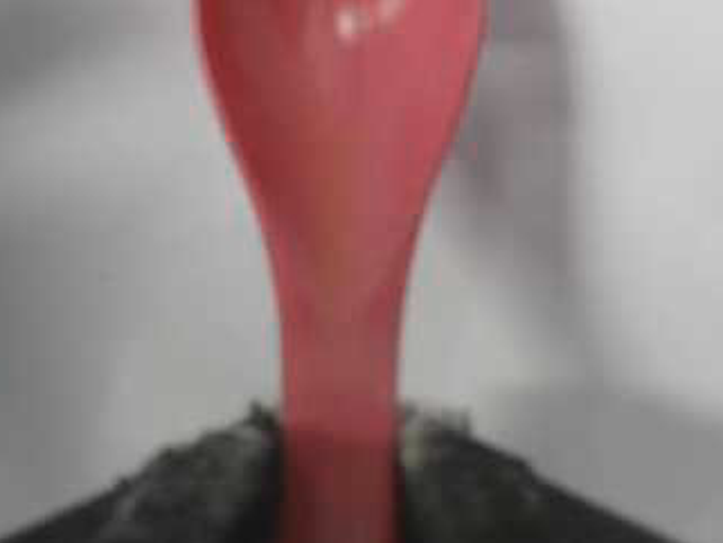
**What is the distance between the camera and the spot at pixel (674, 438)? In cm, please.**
19.9 centimetres

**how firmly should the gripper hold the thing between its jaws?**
gently but securely

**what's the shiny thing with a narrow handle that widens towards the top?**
it looks like a spoon held in the gripper.

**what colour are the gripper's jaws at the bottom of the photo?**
black or dark grey

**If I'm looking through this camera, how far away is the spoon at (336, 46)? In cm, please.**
17.6 centimetres

